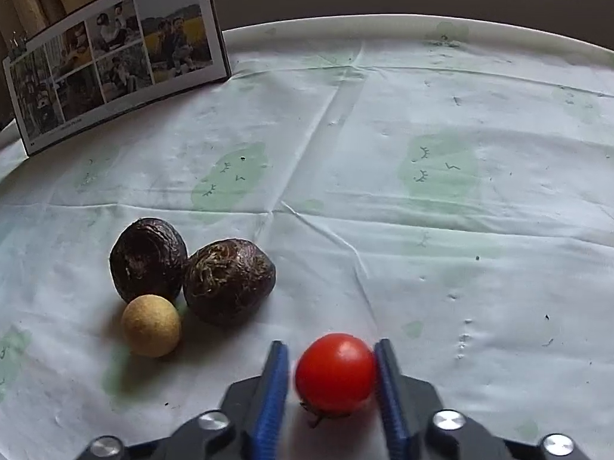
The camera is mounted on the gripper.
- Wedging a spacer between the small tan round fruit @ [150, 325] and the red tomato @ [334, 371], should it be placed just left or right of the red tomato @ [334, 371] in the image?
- Left
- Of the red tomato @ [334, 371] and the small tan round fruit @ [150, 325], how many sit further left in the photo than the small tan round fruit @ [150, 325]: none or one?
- None
